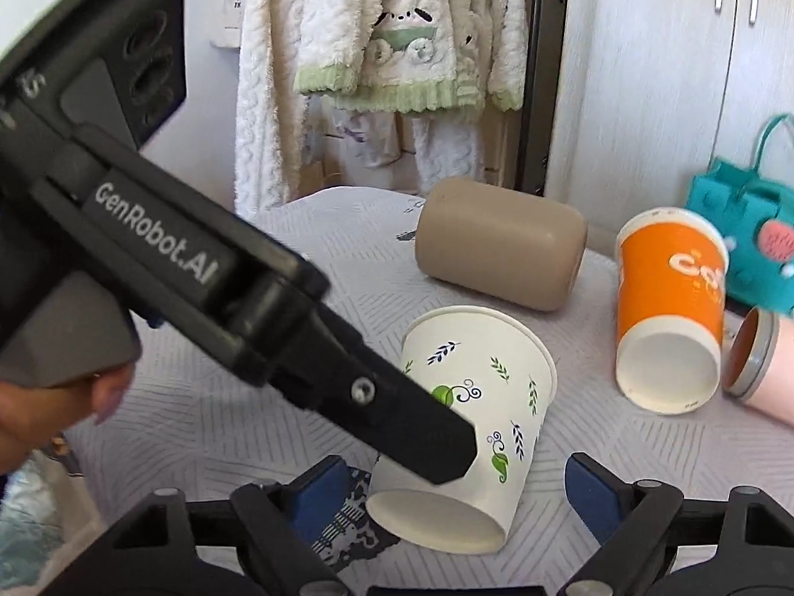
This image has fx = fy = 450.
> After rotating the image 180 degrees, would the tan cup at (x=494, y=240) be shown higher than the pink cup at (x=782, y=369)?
No.
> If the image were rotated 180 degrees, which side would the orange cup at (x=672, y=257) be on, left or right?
Left.
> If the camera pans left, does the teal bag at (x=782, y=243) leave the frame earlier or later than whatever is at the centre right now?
Earlier.
